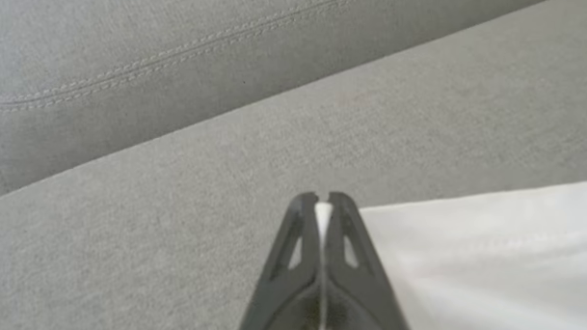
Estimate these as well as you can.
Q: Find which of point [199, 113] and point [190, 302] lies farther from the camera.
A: Point [199, 113].
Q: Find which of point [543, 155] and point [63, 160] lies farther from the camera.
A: Point [63, 160].
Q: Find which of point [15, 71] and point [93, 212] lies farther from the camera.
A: Point [15, 71].
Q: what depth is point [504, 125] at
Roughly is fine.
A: Around 0.22 m.
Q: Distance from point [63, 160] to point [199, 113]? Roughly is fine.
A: Around 0.10 m.
